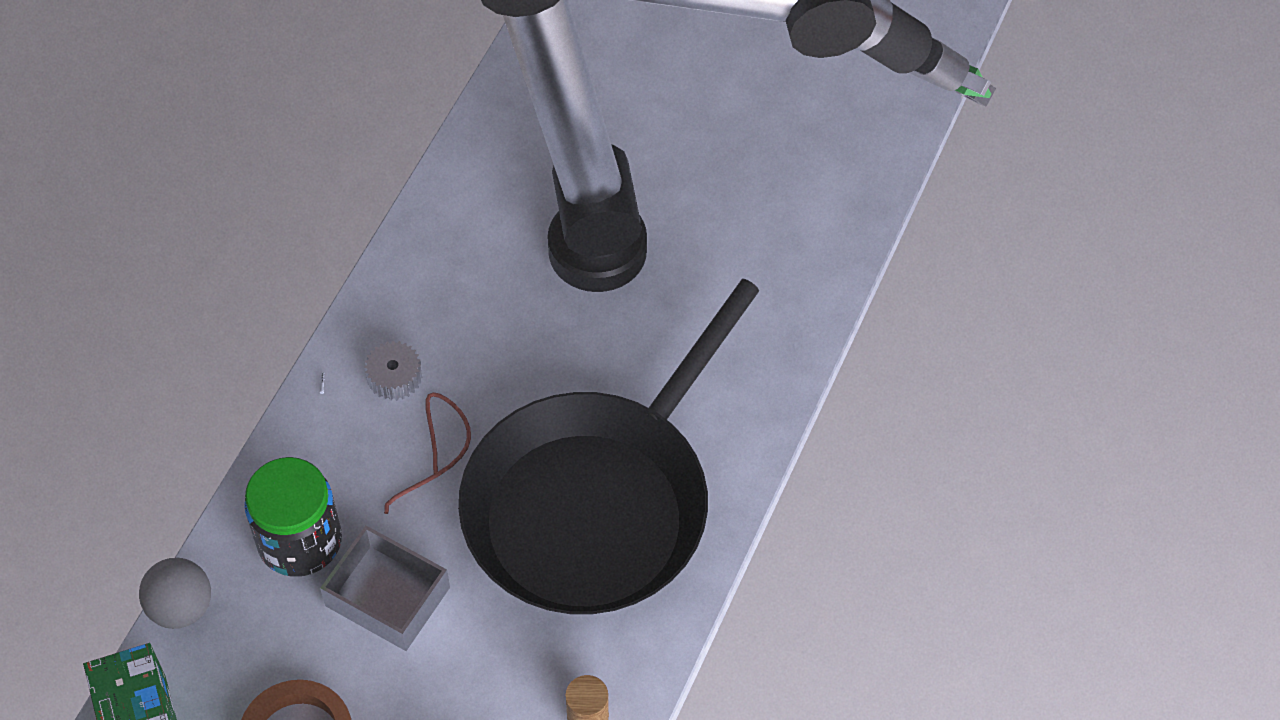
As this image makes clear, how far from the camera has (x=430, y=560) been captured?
208.0 cm

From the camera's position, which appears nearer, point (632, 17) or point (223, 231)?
point (632, 17)

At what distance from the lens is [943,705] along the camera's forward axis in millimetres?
2698

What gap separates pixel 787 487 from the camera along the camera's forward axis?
2851mm

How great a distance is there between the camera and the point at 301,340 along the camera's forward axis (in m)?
2.962

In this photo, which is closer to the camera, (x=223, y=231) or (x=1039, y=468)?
(x=1039, y=468)

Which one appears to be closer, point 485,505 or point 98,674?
point 98,674

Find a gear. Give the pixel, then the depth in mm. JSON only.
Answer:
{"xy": [393, 370], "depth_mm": 2207}

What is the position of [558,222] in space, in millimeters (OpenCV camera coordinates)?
(-85, -143, 2285)

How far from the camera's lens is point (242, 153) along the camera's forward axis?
3120mm

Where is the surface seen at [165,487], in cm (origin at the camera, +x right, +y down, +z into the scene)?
(-61.4, 16.5, 284.7)

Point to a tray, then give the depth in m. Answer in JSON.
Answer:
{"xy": [385, 588], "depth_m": 2.106}

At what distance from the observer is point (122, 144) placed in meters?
3.127

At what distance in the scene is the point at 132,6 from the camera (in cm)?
325.6

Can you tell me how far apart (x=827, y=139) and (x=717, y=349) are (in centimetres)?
32.4

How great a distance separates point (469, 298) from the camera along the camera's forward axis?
2.278 metres

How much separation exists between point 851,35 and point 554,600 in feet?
1.973

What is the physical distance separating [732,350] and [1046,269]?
3.000ft

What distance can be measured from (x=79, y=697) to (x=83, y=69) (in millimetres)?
981
